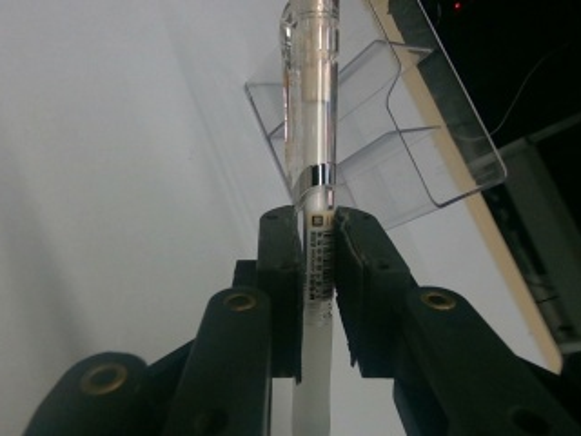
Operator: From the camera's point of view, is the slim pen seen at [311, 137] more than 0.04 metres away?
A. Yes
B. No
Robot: A
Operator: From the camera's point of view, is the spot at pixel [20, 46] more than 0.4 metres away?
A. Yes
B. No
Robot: B
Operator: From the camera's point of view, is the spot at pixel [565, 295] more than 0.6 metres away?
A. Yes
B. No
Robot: A
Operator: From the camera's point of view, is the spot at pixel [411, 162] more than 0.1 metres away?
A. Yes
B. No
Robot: A
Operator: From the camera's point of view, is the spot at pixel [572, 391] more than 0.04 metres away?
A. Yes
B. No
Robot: A
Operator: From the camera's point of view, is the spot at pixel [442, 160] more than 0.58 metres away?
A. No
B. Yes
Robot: A
